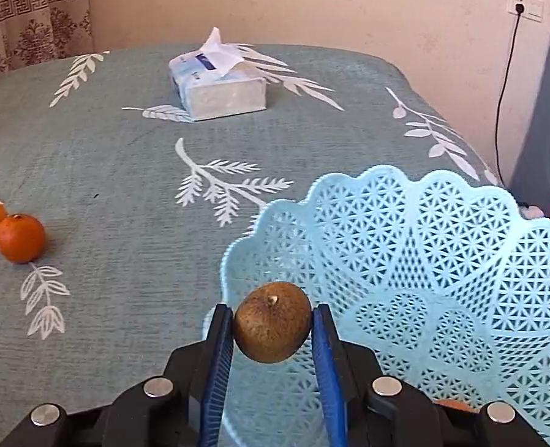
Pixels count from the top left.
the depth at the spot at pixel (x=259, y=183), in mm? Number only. 319
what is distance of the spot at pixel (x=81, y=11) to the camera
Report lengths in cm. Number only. 94.6
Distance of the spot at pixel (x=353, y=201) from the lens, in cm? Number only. 23.3
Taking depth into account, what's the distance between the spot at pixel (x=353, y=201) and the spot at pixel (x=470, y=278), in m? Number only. 0.094
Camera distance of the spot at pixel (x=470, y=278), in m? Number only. 0.220
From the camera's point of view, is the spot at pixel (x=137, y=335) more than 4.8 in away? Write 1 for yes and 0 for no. 1
